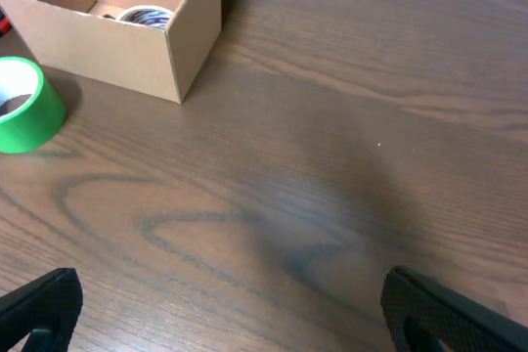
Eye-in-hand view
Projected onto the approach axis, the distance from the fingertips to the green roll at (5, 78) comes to 11 inches.
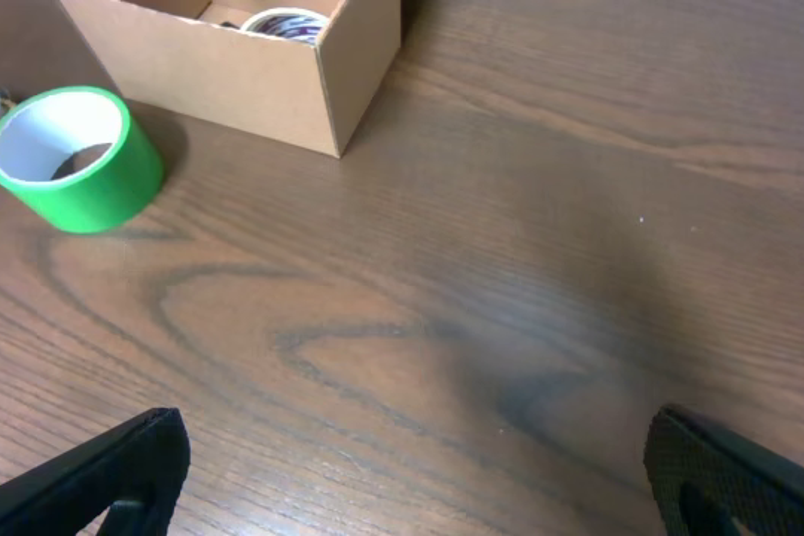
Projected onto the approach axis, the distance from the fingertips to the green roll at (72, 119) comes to 11 inches.
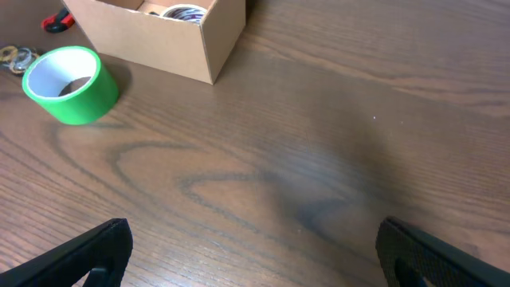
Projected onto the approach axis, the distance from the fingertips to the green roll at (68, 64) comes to 11 inches.
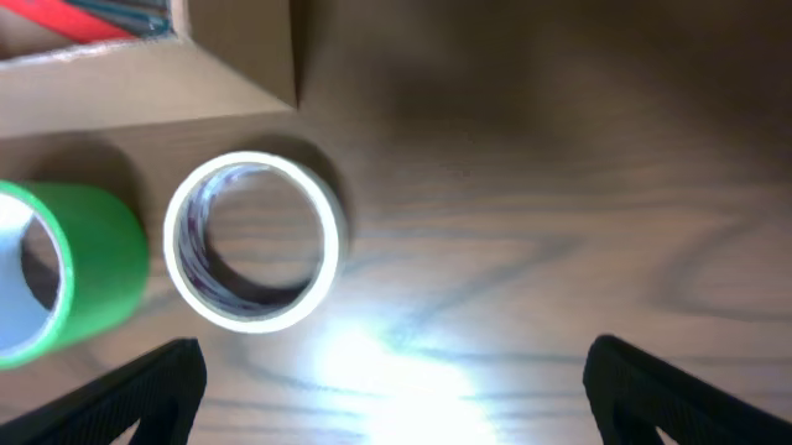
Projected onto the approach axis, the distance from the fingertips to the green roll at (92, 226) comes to 4 inches.
